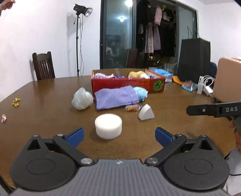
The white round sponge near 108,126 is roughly 2.2in across.
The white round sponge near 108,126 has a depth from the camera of 8.9in.
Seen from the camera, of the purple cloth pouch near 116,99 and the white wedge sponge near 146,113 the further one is the purple cloth pouch.
